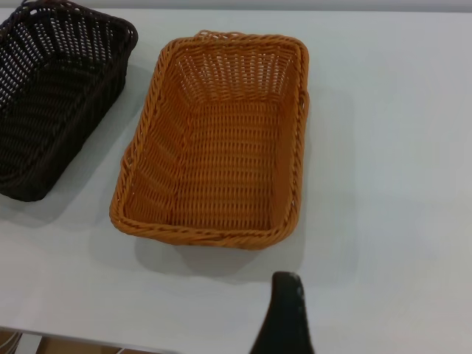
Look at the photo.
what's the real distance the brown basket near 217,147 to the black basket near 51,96 roughly 26.7cm
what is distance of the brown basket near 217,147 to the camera Around 57.1cm.
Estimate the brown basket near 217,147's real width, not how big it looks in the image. I'd put it at 18.8cm.
